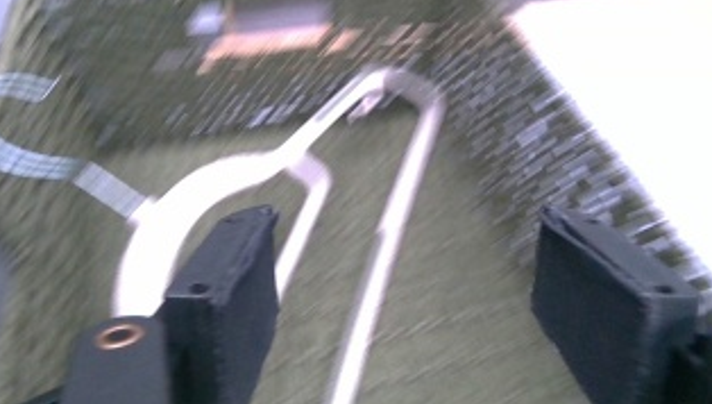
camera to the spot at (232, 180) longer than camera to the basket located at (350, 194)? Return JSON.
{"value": false}
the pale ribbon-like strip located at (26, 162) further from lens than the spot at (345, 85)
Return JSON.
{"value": false}
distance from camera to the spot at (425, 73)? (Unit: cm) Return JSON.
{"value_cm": 36.7}
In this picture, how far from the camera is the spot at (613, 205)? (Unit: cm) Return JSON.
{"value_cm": 20.4}
